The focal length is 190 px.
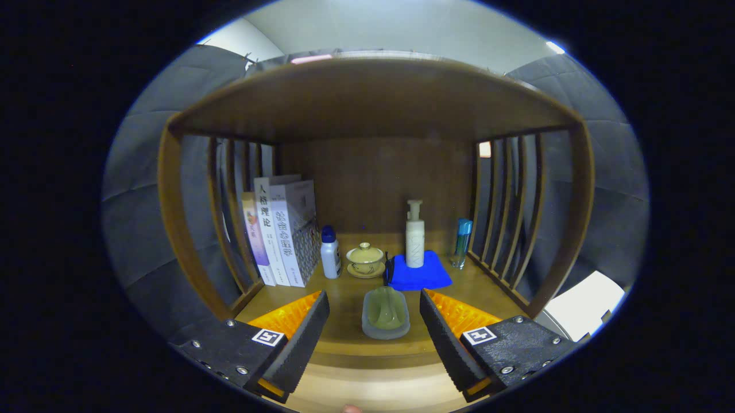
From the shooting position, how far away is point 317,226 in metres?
0.49

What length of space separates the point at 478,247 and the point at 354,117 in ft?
1.51

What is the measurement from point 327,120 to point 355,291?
1.236 feet

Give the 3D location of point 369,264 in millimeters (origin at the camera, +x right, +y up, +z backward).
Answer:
(-6, -121, -385)

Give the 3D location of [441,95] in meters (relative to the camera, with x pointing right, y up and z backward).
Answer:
(0.078, 0.156, -0.163)

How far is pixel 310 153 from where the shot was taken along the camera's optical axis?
0.45m

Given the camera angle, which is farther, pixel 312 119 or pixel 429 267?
pixel 429 267

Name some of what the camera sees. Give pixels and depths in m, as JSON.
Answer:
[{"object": "pump bottle", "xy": [414, 238], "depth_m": 0.412}, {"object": "blue cloth", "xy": [422, 277], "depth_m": 0.373}, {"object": "lidded cup", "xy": [365, 257], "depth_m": 0.391}, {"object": "countertop", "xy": [344, 287], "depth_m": 0.375}, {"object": "white bottle", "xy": [331, 255], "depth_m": 0.379}, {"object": "green dish", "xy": [386, 315], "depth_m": 0.239}]

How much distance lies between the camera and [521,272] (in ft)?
0.84

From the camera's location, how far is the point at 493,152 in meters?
0.34

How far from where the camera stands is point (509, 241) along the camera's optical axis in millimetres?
304

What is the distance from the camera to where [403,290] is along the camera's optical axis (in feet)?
1.17

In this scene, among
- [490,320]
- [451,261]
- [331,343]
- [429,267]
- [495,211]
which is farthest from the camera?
[451,261]

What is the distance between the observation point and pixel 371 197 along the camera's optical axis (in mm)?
477

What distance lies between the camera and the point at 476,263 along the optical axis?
0.43 metres

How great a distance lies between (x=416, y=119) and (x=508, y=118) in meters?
0.16

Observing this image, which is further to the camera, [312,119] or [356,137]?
[356,137]

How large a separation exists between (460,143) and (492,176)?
14.7 centimetres
